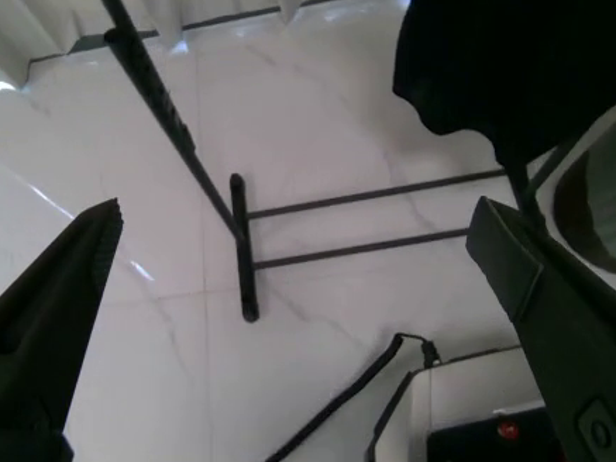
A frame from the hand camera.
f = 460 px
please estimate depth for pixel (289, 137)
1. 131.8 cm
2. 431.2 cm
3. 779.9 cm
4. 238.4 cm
1
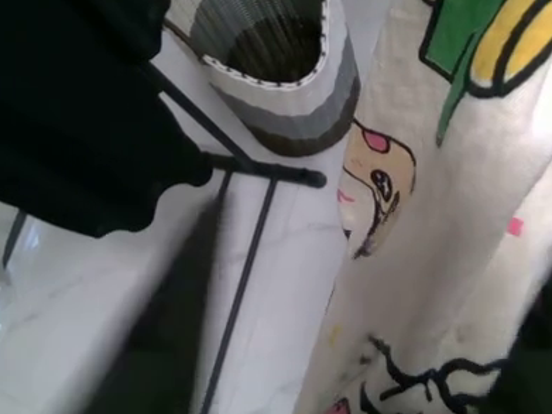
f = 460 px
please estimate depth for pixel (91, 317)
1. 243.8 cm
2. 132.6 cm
2
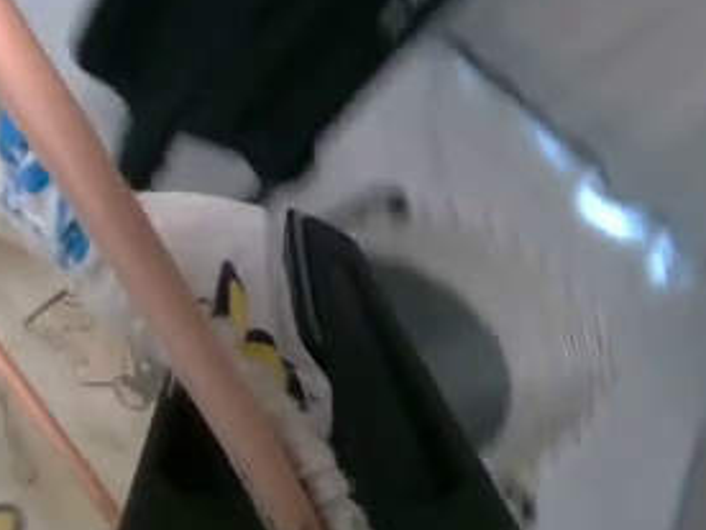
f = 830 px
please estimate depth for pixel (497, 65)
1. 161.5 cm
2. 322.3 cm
1
